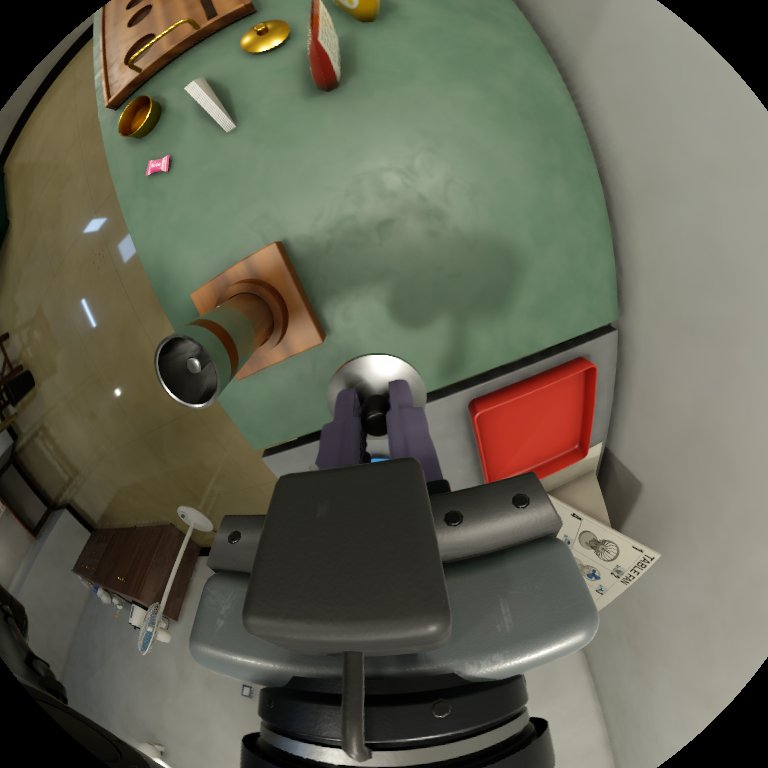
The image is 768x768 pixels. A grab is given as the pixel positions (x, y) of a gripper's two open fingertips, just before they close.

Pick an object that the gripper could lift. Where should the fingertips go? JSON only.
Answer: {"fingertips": [[155, 183], [161, 149]]}

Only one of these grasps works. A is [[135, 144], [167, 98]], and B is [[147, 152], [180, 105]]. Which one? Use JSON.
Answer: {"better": "A", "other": "misses"}

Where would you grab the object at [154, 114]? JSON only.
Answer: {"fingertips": [[129, 146], [161, 93]]}

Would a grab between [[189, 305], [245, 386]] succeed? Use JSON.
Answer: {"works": true}

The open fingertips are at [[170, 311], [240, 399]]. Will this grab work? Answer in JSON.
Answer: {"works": true}

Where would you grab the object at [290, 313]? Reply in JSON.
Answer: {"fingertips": [[180, 312], [230, 395]]}

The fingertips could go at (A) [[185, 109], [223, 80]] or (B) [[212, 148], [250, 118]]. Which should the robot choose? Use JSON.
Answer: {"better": "A", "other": "misses"}

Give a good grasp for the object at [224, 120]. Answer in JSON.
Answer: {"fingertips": [[191, 106], [217, 86]]}

